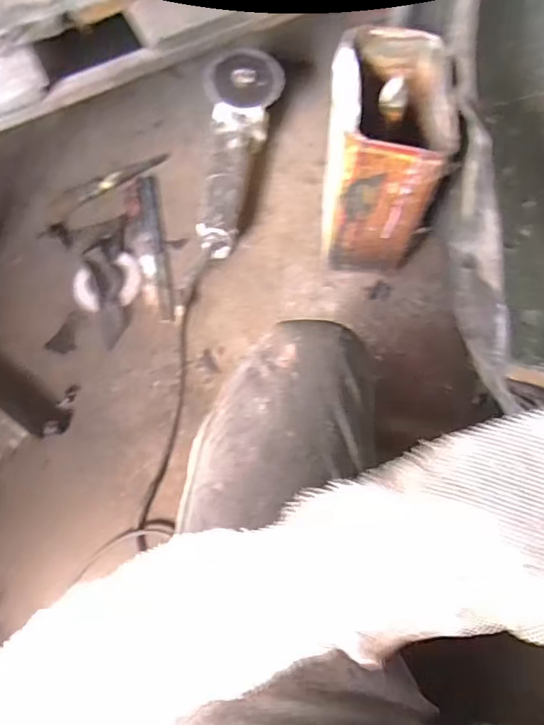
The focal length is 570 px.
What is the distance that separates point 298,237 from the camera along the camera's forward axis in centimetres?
81.0

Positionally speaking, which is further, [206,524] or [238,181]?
[238,181]

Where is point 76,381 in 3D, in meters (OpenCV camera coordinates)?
(-0.253, 0.024, 0.730)

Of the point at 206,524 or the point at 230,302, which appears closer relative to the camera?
the point at 206,524

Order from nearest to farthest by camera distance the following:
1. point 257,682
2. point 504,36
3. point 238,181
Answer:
point 257,682, point 238,181, point 504,36

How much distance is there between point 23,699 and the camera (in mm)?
339

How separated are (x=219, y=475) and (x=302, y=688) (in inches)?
6.10

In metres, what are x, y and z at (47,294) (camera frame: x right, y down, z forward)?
(-0.306, -0.093, 0.770)

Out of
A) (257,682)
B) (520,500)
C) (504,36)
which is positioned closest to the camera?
(520,500)

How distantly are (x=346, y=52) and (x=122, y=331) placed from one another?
0.429m

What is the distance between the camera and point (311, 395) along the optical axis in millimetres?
463

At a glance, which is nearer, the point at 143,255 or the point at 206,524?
the point at 206,524

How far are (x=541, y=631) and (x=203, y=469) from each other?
252 millimetres

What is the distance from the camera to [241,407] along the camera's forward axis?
46.6 cm

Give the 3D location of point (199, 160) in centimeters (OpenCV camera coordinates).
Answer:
(-10.6, -29.5, 82.4)

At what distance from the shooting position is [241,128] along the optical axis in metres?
0.797

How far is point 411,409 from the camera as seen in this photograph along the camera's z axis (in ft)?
2.547

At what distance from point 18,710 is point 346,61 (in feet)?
2.124

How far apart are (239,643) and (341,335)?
0.869ft

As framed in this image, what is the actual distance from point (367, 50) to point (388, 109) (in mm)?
66

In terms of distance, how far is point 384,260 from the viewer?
29.13 inches

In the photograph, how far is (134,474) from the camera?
69.0cm

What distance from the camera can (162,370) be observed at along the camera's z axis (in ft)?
2.401
